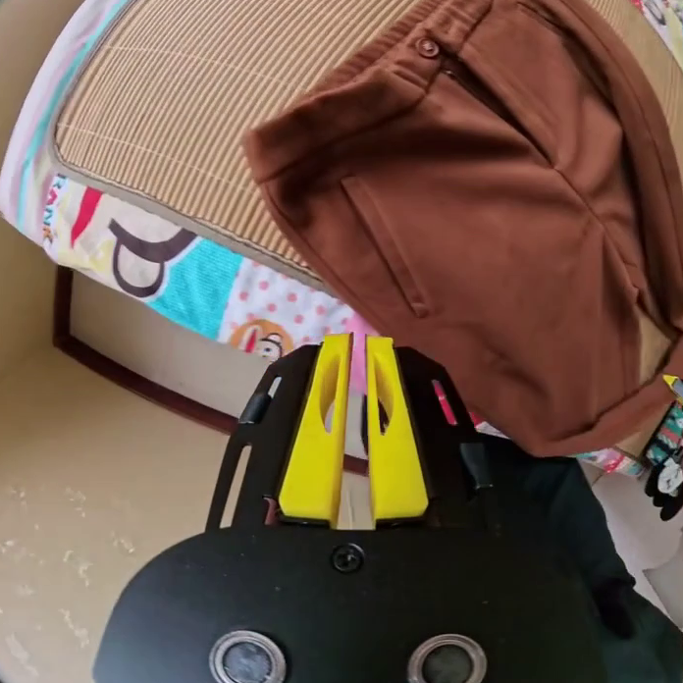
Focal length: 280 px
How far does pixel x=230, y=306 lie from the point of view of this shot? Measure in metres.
0.257 m
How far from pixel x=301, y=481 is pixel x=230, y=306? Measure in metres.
0.225 m
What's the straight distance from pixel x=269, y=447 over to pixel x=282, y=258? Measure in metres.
0.203 m
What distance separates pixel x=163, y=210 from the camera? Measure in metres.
0.216 m
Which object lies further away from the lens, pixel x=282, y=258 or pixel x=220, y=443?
pixel x=220, y=443
